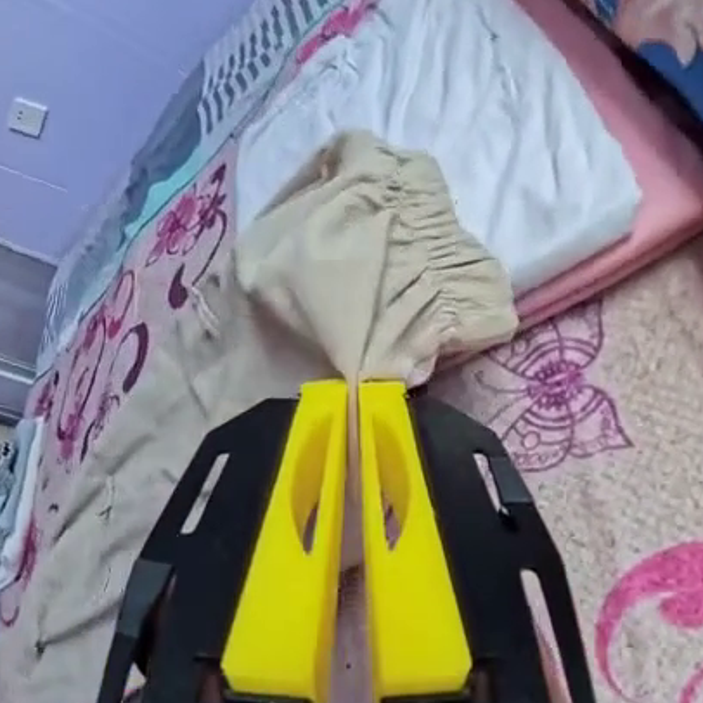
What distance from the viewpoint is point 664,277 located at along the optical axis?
17.9cm

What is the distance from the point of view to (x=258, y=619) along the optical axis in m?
0.064

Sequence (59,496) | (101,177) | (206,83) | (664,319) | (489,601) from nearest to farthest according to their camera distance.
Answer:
(489,601)
(664,319)
(59,496)
(206,83)
(101,177)

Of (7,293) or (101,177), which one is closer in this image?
(101,177)

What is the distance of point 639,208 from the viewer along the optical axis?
17.5 centimetres

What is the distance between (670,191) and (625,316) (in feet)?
0.182

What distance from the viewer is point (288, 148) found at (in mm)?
396

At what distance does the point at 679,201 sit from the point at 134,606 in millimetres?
216

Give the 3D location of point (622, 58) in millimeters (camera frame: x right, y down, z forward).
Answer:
(137, -151, 203)

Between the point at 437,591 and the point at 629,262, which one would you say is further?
the point at 629,262

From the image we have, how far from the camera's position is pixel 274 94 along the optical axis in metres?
0.554

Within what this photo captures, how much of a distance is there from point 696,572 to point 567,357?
0.104 meters

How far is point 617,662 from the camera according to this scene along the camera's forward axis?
0.140m

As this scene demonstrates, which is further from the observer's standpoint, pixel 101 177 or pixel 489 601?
pixel 101 177

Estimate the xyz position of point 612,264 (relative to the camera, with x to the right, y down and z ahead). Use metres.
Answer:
(0.106, -0.037, 0.183)

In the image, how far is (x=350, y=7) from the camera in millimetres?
473

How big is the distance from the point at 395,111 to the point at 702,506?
0.954 feet

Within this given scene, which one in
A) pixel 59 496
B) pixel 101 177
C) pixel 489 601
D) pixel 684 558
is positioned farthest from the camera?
pixel 101 177

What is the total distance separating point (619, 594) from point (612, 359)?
9.4 cm

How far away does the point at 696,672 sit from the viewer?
0.119 meters

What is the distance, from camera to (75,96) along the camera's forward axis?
1.026 m

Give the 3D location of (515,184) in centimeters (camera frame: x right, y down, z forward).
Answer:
(7.6, -7.8, 21.4)

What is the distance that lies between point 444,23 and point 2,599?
121.4cm
